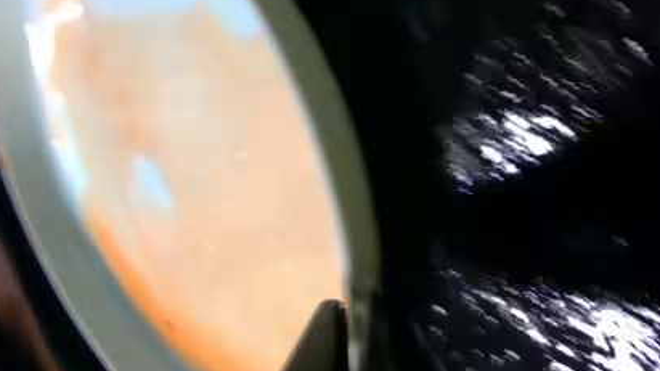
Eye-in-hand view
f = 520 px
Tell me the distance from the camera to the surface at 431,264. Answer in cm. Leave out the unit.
11.7

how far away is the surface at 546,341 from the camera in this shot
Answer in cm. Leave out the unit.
10.3

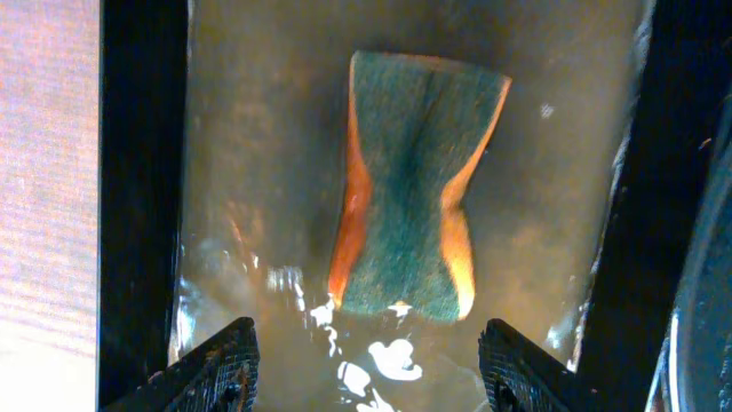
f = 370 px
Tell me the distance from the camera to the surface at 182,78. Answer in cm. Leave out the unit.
14.3

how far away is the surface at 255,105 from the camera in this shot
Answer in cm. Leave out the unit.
14.6

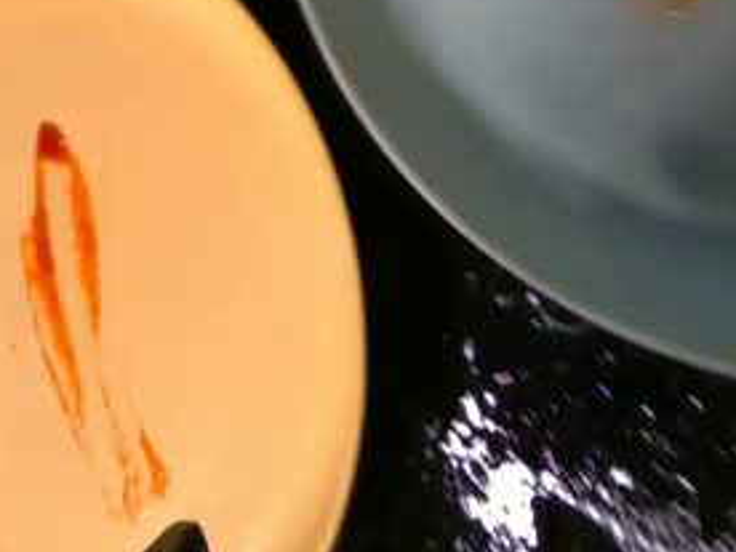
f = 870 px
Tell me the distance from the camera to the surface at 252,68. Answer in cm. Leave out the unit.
15.8

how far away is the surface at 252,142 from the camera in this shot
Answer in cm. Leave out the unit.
16.5

